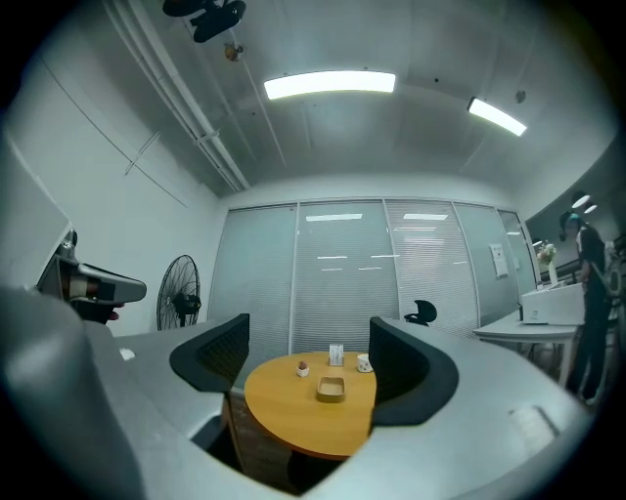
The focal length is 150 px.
Tell me the distance between the surface at 312,300 and the surface at 280,354. [m]

0.63

Let me know the depth of the surface at 431,133. [m]

1.58

The surface at 280,354 is it farther from camera than the surface at 227,133? True or false?

false

Estimate the distance that separates the surface at 298,141 and the surface at 431,133. [m]

2.14

depth of the surface at 298,141
[m]

2.04

